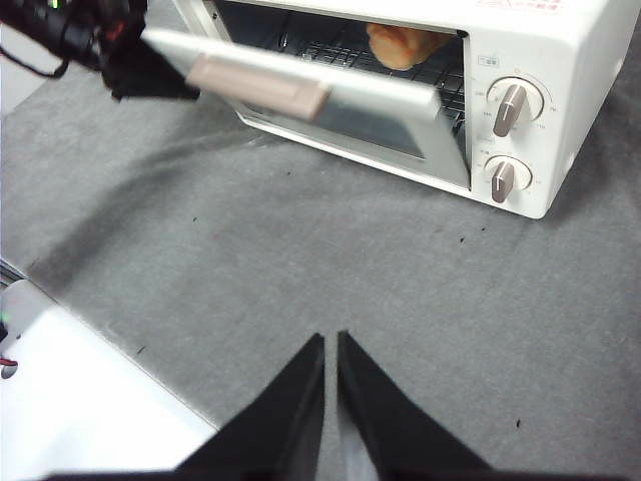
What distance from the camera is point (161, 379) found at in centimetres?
43.5

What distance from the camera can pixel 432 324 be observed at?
394 mm

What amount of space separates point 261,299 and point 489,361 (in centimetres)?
21.9

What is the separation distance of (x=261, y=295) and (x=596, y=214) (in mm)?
321

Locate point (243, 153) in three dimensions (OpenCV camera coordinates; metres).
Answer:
(-0.107, -0.108, 0.573)

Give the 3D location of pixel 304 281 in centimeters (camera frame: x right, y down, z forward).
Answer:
(-2.4, 4.2, 45.1)

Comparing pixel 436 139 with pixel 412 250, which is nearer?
pixel 436 139

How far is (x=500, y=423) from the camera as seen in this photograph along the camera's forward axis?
341mm

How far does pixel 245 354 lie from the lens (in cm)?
42.6

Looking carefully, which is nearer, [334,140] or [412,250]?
[412,250]

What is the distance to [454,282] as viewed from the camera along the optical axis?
409mm

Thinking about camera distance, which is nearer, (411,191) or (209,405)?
(209,405)

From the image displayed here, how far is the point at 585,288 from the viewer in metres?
0.376

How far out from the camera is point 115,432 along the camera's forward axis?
41.8cm

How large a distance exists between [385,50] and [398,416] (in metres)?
0.354

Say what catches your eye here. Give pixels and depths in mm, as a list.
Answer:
- bread [400,45]: 368 mm
- oven [560,60]: 257 mm
- grey mat [301,252]: 471 mm

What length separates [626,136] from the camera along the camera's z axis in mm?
440

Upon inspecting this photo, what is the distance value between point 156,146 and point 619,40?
0.540m
